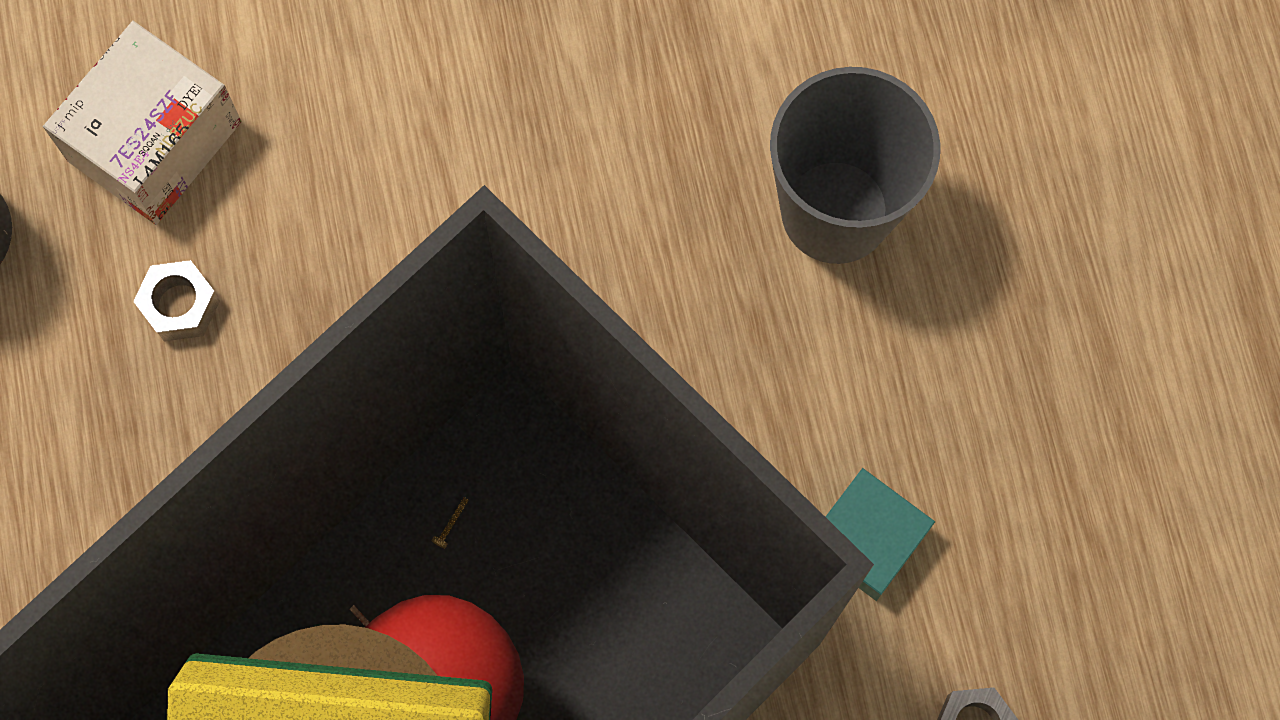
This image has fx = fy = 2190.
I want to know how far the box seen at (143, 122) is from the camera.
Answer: It's about 998mm away.
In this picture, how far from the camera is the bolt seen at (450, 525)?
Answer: It's about 993mm away.
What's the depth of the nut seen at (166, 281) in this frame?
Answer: It's roughly 1018mm from the lens.
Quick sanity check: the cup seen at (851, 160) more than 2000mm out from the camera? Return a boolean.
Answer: False
